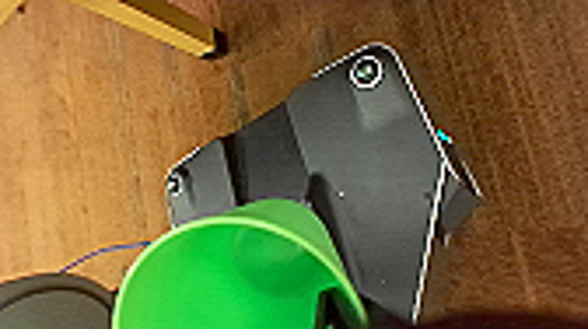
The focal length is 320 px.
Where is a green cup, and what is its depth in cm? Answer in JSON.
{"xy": [236, 271], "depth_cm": 18.5}
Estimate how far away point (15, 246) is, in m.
2.082
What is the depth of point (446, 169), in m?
0.466
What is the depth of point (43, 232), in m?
1.858
